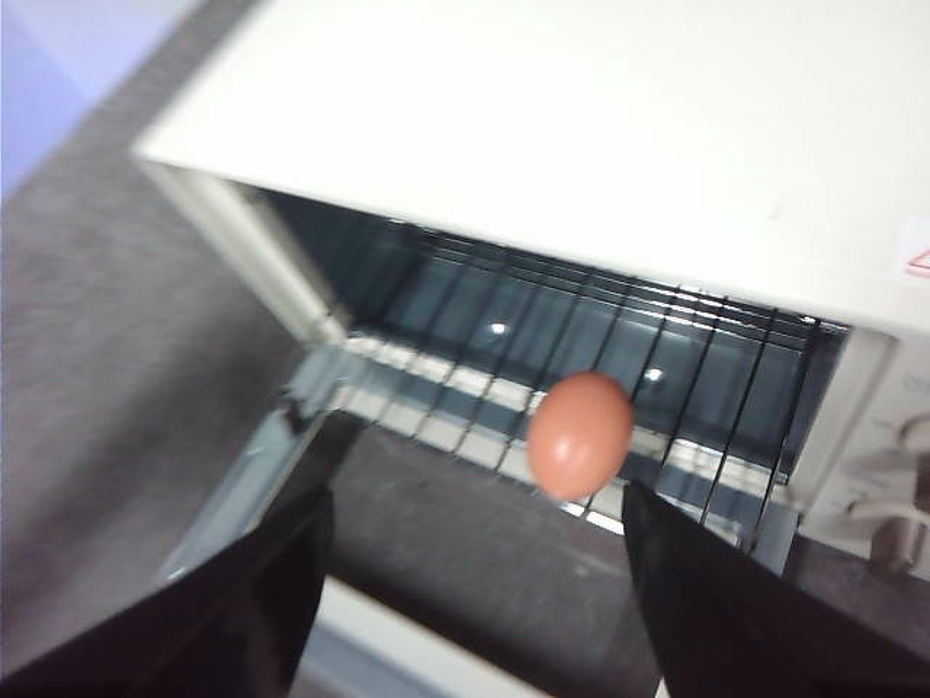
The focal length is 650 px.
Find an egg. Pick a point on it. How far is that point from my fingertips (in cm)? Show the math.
Where the fingertips would meet: at (481, 504), depth ≈ 12.3 cm
Egg: at (580, 434), depth ≈ 28.2 cm
Forward = object depth - fingertip depth = 28.2 - 12.3 = 15.9 cm
Right of the fingertips ≈ 4.4 cm
Down from the fingertips ≈ 0.8 cm
Total distance = √(forward² + right² + down²) = √(15.9² + 4.4² + 0.8²) = 16.5 cm
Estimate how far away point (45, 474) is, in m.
0.468
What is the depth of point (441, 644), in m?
0.335
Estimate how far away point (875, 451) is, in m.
0.219
